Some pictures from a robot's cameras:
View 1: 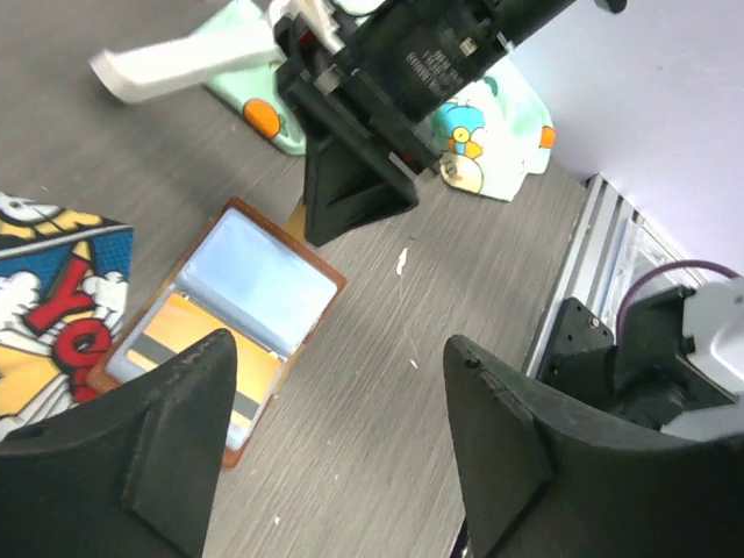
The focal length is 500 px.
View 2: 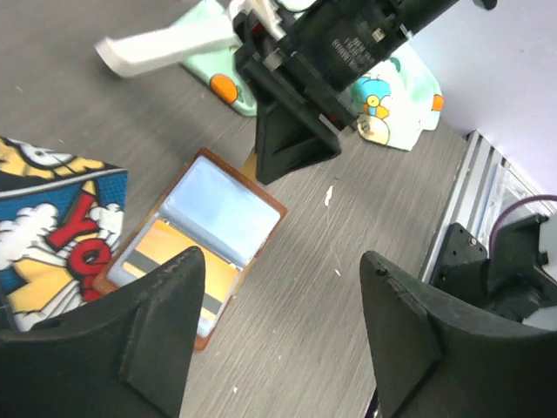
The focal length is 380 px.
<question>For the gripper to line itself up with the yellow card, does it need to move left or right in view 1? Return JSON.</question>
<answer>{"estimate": "left"}</answer>
